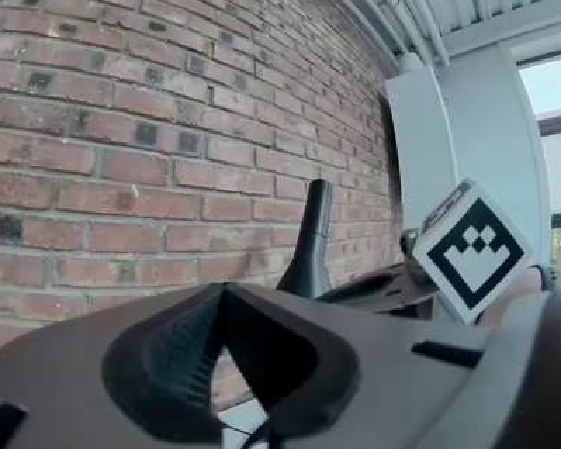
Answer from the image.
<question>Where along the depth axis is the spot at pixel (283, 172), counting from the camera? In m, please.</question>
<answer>I'd say 0.519 m.</answer>
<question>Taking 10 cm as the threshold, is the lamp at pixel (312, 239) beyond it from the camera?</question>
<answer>Yes</answer>
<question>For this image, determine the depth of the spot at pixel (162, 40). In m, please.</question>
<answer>Roughly 0.268 m from the viewpoint.</answer>
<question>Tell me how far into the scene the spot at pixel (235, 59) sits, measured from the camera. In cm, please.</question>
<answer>About 39.6 cm.</answer>
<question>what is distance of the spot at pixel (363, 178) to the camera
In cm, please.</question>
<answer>85.6 cm or so.</answer>
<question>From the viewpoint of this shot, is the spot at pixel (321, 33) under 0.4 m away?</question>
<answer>No</answer>
